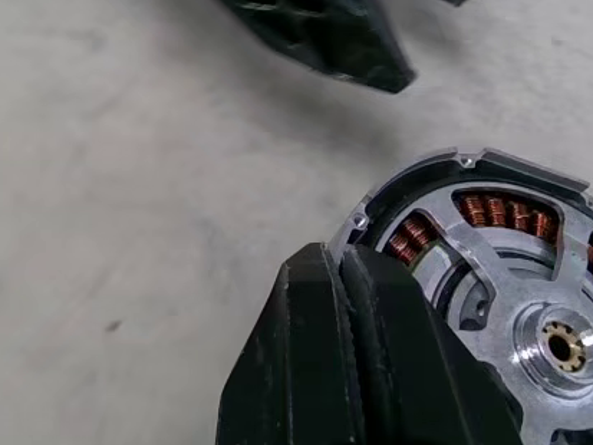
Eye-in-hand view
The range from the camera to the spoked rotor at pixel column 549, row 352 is 104 millimetres.
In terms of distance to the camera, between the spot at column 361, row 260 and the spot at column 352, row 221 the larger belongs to the spot at column 352, row 221.
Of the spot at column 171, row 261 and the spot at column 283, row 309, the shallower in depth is the spot at column 283, row 309.
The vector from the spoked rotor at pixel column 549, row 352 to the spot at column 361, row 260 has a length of 44 millimetres.
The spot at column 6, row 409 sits 102 millimetres from the camera.
